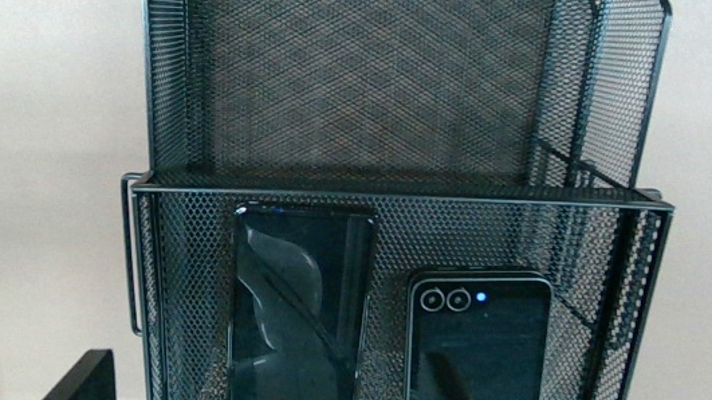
Is the folded phone at (478, 341) left or right of the gripper, and by how much? Answer in a sentence.
Measured left/right from the fingertips, the folded phone at (478, 341) sits 10.0 centimetres right.

Is the long phone at (297, 336) left or right of the gripper, and by how much? Answer in a sentence.
Measured left/right from the fingertips, the long phone at (297, 336) sits 0.7 centimetres right.

Tell me how much farther the gripper must advance to line up with the long phone at (297, 336). Answer in a sentence.
Counting only the direction the gripper points, the long phone at (297, 336) is ahead of the jaw tips by 10.0 centimetres.

How far should I advance the hand so its fingertips are level with the folded phone at (478, 341)? Answer in a sentence.
Along where the gripper points, the separation between its tips and the folded phone at (478, 341) is 9.8 centimetres.

